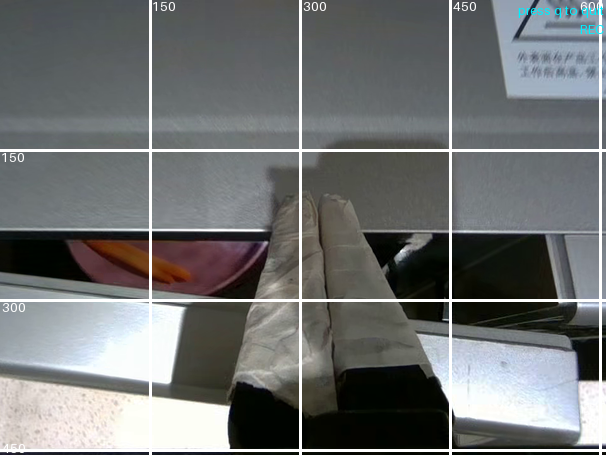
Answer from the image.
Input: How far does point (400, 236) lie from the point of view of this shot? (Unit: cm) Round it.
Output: 15 cm
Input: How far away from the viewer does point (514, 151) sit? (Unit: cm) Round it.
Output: 16 cm
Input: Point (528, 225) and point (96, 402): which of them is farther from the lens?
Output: point (96, 402)
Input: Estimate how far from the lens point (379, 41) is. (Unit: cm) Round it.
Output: 18 cm
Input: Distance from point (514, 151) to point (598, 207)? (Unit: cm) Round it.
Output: 4 cm
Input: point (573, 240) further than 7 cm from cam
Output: yep
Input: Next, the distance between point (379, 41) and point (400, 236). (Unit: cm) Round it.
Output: 9 cm
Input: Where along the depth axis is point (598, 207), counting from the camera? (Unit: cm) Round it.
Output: 16 cm
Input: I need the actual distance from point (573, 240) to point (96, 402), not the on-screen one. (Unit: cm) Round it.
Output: 42 cm
